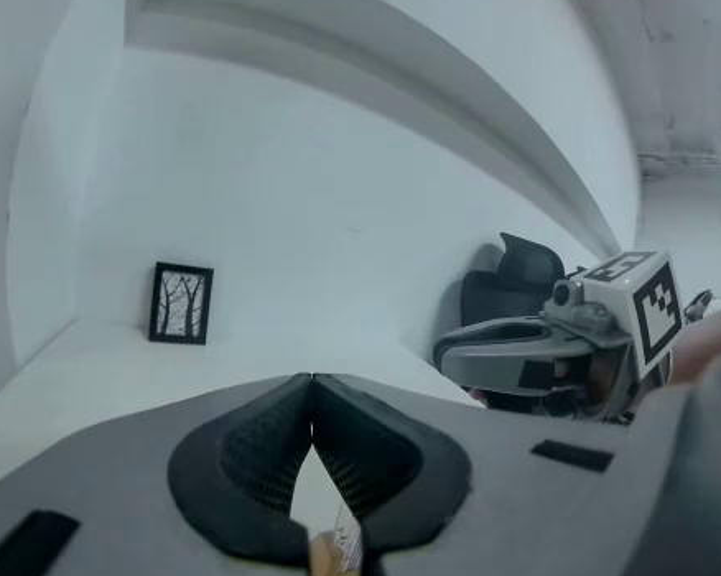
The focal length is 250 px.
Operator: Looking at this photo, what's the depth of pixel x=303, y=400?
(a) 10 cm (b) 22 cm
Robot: a
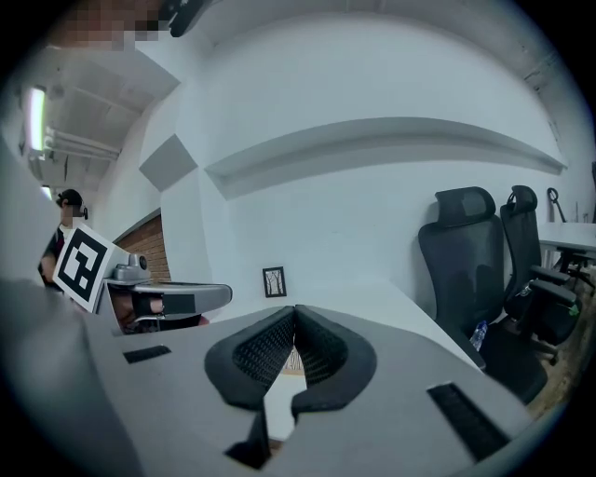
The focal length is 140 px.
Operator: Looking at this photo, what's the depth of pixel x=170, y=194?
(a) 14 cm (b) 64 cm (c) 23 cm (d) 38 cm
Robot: b
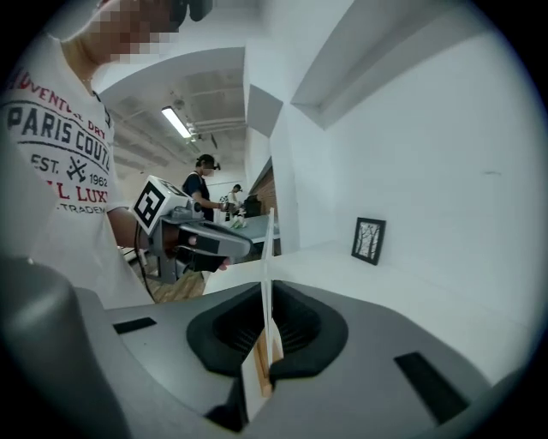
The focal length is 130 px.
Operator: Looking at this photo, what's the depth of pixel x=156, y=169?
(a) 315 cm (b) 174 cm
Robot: a
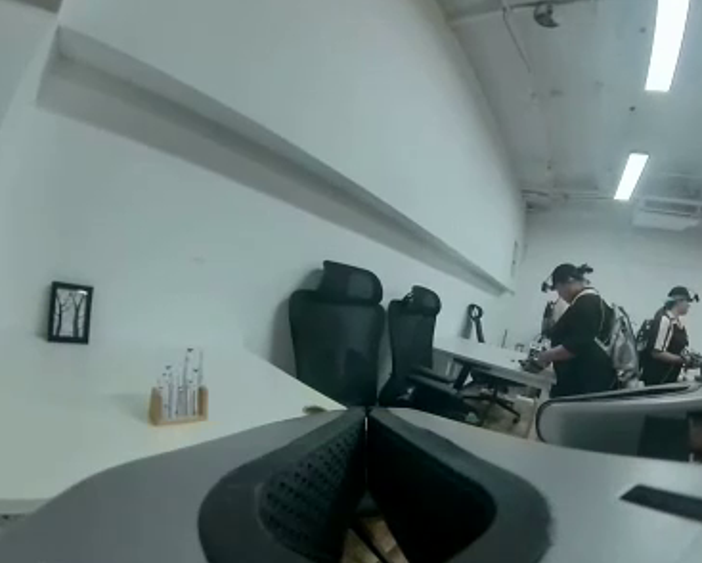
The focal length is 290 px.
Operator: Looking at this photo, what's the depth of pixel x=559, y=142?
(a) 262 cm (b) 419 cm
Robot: a
